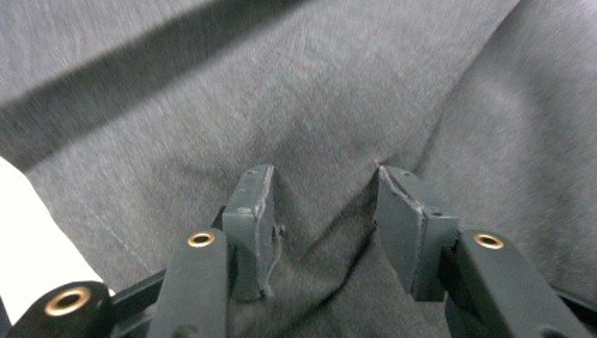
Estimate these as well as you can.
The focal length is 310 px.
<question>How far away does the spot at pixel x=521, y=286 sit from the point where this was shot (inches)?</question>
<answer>2.1 in</answer>
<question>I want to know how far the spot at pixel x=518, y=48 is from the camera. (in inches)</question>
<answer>6.5 in</answer>
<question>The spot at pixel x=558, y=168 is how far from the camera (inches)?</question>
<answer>5.4 in</answer>
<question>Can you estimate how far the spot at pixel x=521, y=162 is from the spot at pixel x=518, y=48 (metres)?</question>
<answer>0.070 m</answer>
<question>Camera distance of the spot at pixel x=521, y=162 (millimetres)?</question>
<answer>140 mm</answer>
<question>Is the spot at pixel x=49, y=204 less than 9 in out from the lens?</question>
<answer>yes</answer>
